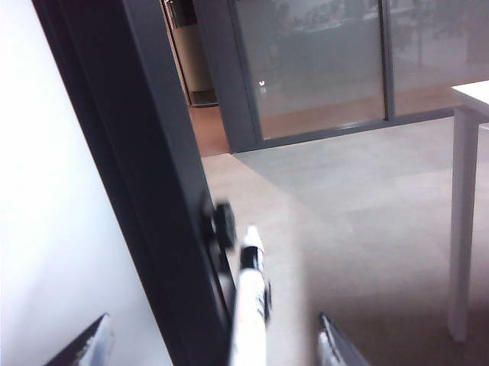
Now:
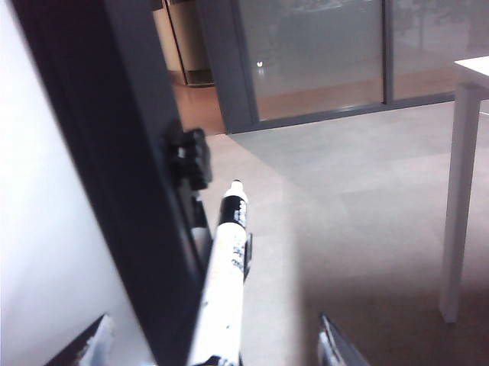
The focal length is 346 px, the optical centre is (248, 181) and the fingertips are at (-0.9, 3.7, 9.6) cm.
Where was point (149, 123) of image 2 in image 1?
[189, 202]
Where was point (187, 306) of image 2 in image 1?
[217, 345]
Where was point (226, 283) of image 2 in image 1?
[253, 331]
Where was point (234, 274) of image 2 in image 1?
[259, 323]
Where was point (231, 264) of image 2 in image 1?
[255, 313]
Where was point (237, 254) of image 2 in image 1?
[258, 302]
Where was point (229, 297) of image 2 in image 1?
[256, 345]
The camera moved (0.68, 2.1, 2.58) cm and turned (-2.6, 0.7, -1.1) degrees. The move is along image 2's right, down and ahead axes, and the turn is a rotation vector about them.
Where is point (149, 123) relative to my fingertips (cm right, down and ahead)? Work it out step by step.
Same point in image 1: (189, 202)
Lens distortion: small
Without the rotation = (189, 202) rotated by (2.6, -0.7, 1.1) degrees = (184, 185)
Shift in y = 185 - 123 = 62 px
Pixels from centre = 185 - 181 = 4 px
Depth = (focal length × move down - pixels from centre × move ahead) / shift = (346 × 2.1 - 4 × 2.58) / 62 = (726.6 - 10.32) / 62 = 716.28 / 62 = 11.6 cm
Right of the camera = (x - centre x) × depth / focal length = (149 - 248) × 11.6 / 346 = -3.3 cm
Down from the camera = (y - centre y) × depth / focal length = (123 - 181) × 11.6 / 346 = -1.9 cm
From the fingertips = (right, down, depth) - fingertips = (-3.3, -1.9, 11.6) - (-0.9, 3.7, 9.6) = (-2.4, -5.6, 2.0) cm
Would closing now pinch that exact spot? no
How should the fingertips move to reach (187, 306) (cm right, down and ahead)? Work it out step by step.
Same point in image 1: (217, 345)
Lens distortion: small
Without the rotation = (217, 345) rotated by (2.6, -0.7, 1.1) degrees = (210, 326)
Shift in x = 210 - 187 = 23 px
Pixels from centre = 210 - 248 = -38 px
Depth = (focal length × move right - pixels from centre × move ahead) / shift = (346 × 0.68 - (-38) × 2.58) / 23 = (235.28 - (-98.04)) / 23 = 333.32 / 23 = 14.5 cm
Right of the camera = (x - centre x) × depth / focal length = (187 - 248) × 14.5 / 346 = -2.6 cm
Down from the camera = (y - centre y) × depth / focal length = (306 - 181) × 14.5 / 346 = 5.2 cm
From the fingertips = (right, down, depth) - fingertips = (-2.6, 5.2, 14.5) - (-0.9, 3.7, 9.6) = (-1.7, 1.5, 4.9) cm
Would closing now pinch that exact spot? no
